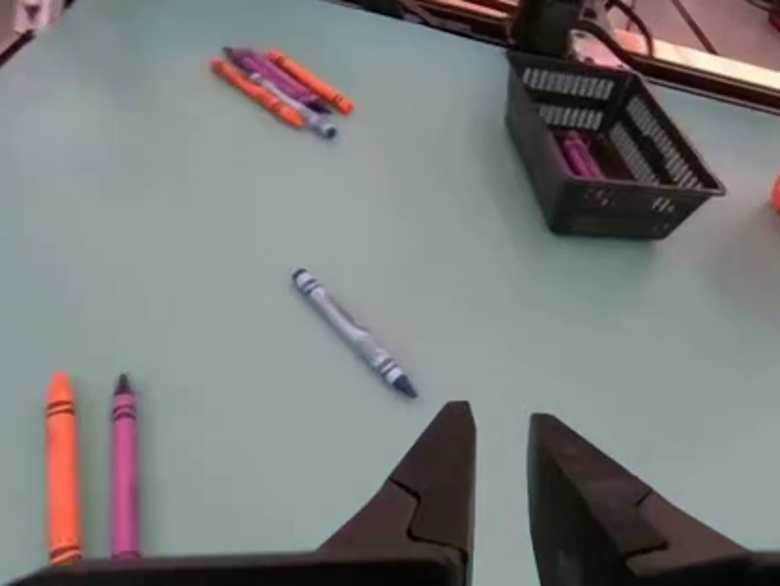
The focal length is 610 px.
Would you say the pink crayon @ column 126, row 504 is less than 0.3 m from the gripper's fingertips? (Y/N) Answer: Y
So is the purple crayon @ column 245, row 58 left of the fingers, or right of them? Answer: left
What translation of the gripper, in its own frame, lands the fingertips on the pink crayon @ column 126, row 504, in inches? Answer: left 4.9 / down 2.9 / forward 3.1
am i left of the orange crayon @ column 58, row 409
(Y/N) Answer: N
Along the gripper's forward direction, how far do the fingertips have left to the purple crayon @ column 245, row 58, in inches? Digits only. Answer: 14.4
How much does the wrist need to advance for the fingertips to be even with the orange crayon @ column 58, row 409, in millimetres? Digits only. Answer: 105
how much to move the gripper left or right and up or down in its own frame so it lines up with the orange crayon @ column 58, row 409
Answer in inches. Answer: left 6.2 / down 2.0
